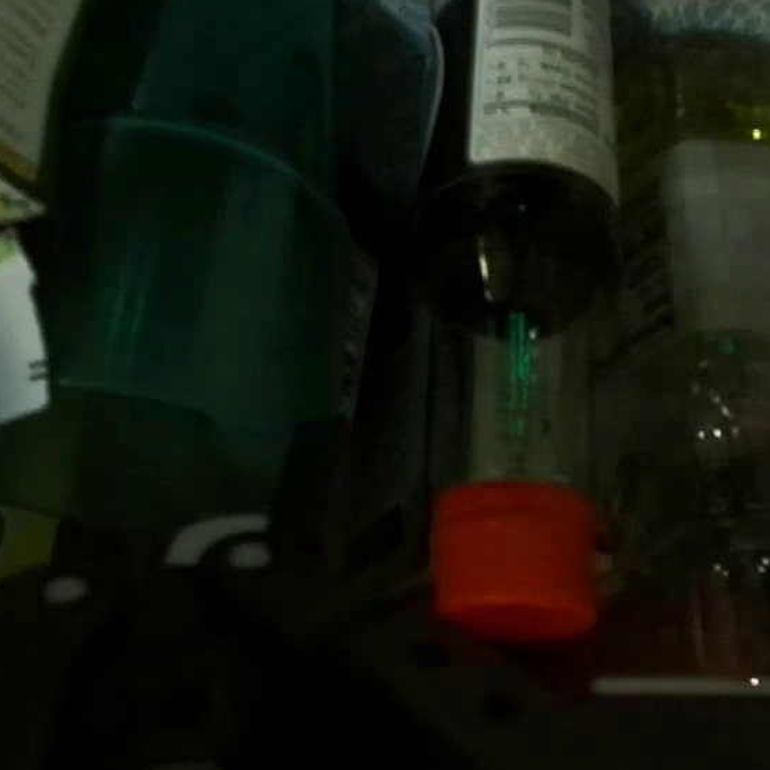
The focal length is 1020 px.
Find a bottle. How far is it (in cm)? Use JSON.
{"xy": [519, 163], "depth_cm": 21.2}
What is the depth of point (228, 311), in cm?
19.6
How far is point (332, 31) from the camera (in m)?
0.256
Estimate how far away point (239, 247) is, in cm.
20.3
